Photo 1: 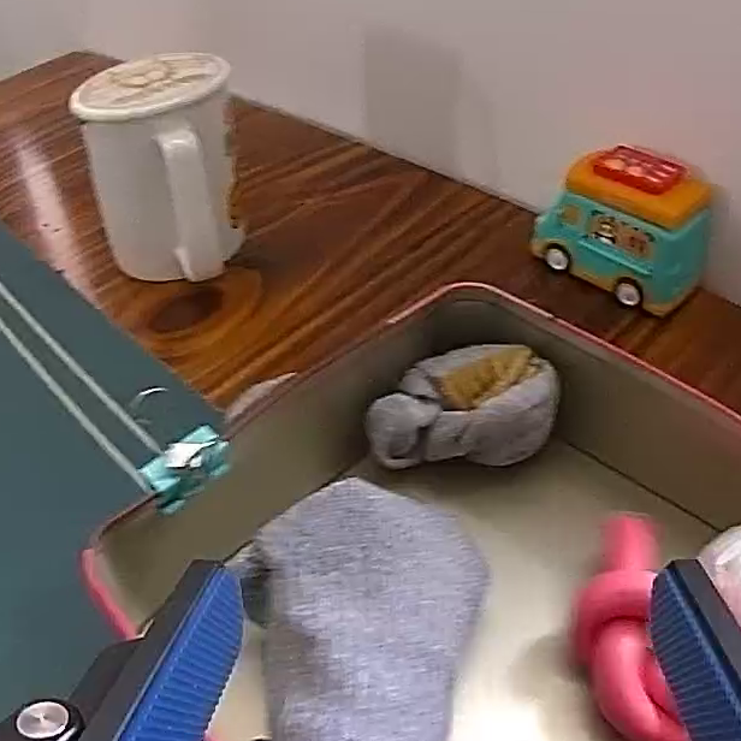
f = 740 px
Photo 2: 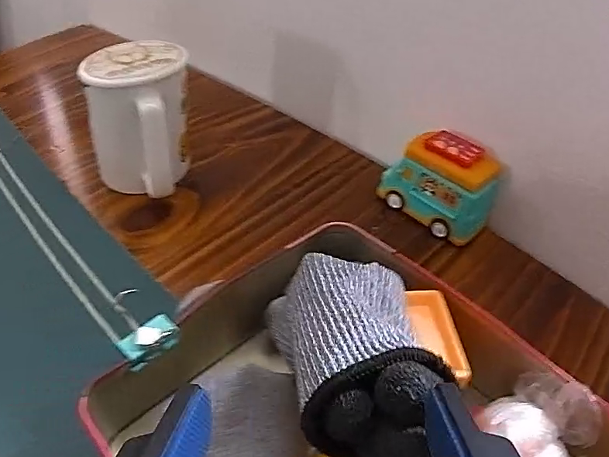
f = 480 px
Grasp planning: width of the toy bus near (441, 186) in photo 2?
79mm

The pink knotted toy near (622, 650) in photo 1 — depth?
199mm

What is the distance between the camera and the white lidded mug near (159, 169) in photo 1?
322mm

